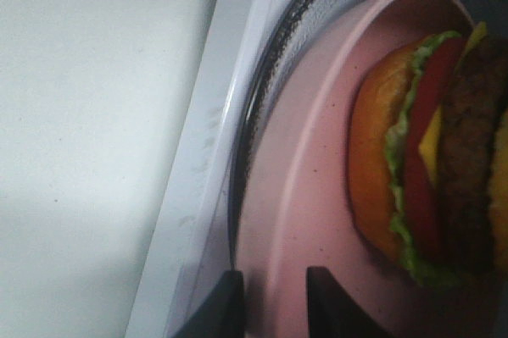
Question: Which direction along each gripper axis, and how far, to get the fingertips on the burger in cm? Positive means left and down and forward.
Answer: -6.1, -2.9, 4.0

